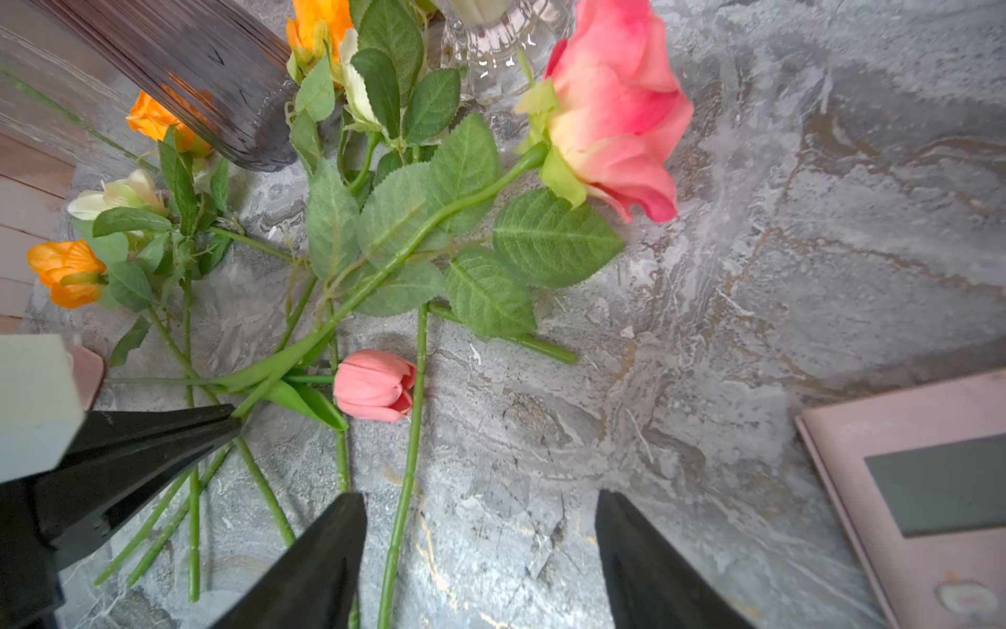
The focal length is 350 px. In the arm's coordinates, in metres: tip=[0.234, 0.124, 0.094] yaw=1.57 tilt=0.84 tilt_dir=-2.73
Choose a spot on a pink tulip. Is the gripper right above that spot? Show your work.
Pink tulip: at (375, 378)
Spot straight below the gripper: (557, 472)
Offset right in the picture ≈ -0.089 m
Offset up in the picture ≈ 0.042 m
Picture right, in the arm's axes = (cos(yaw), sin(yaw)) = (cos(1.57), sin(1.57)) = (0.001, 1.000)
Picture up, in the arm's axes = (-sin(yaw), cos(yaw)) = (-1.000, 0.001)
Move = offset right × picture right + offset up × picture up = -0.089 × (0.001, 1.000) + 0.042 × (-1.000, 0.001) = (-0.042, -0.089) m
Goal = tip + move = (0.234, 0.124) + (-0.042, -0.089) = (0.192, 0.035) m
Distance to move = √((-0.042)² + (-0.089)²) = 0.098 m
Lined up (within 0.02 m)? 0.098 ≥ 0.02, so no
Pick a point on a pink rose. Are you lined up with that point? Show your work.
Pink rose: at (613, 119)
Spot straight below the gripper: (557, 472)
Offset right in the picture ≈ 0.042 m
Offset up in the picture ≈ 0.123 m
Picture right, in the arm's axes = (cos(yaw), sin(yaw)) = (cos(1.57), sin(1.57)) = (0.001, 1.000)
Picture up, in the arm's axes = (-sin(yaw), cos(yaw)) = (-1.000, 0.001)
Move = offset right × picture right + offset up × picture up = 0.042 × (0.001, 1.000) + 0.123 × (-1.000, 0.001) = (-0.123, 0.042) m
Goal = tip + move = (0.234, 0.124) + (-0.123, 0.042) = (0.111, 0.166) m
Distance to move = √((-0.123)² + 0.042²) = 0.130 m
Lined up (within 0.02 m)? 0.130 ≥ 0.02, so no
